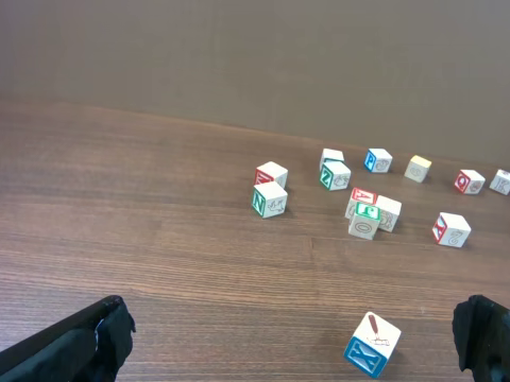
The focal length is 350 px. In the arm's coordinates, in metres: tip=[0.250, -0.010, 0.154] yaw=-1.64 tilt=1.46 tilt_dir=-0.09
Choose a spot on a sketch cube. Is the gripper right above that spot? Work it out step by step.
Sketch cube: at (270, 195)
Going straight down, the gripper lands: below the image
Error right in the image ≈ -0.006 m
Error up in the image ≈ 0.267 m
Image right, in the arm's axes = (cos(yaw), sin(yaw)) = (cos(-1.64), sin(-1.64)) = (-0.069, -0.998)
Image up, in the arm's axes = (-sin(yaw), cos(yaw)) = (0.998, -0.069)
Move = error right × image right + error up × image up = -0.006 × (-0.069, -0.998) + 0.267 × (0.998, -0.069) = (0.267, -0.012) m
New position = tip + move = (0.250, -0.010) + (0.267, -0.012) = (0.517, -0.022) m
Length of the move = √(0.267² + (-0.012)²) = 0.267 m
Lined up (within 0.02 m)? 0.267 ≥ 0.02, so no
